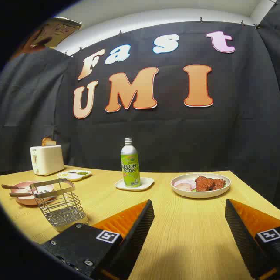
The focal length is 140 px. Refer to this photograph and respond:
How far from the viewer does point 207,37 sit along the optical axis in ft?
2.141

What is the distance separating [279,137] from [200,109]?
0.482 metres

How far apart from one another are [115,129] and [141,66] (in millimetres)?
495

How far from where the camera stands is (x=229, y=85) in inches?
24.57

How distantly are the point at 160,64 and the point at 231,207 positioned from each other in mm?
913

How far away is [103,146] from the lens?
3.139 ft

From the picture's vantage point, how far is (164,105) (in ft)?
2.546

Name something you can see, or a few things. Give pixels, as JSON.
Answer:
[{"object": "pink plate", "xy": [22, 199]}]

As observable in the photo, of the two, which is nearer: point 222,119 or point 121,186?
point 121,186

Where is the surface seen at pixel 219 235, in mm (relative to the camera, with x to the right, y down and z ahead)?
(108, 179, 152)

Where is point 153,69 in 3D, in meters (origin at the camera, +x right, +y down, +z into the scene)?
(0.045, -0.501, 0.795)

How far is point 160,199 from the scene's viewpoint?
36.2cm

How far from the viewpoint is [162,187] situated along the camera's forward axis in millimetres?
467

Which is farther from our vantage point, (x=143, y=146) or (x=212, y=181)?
(x=143, y=146)

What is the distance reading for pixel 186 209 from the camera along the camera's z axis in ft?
0.920

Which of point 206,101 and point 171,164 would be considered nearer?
point 206,101

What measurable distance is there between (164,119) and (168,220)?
0.632 metres

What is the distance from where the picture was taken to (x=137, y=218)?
0.110m
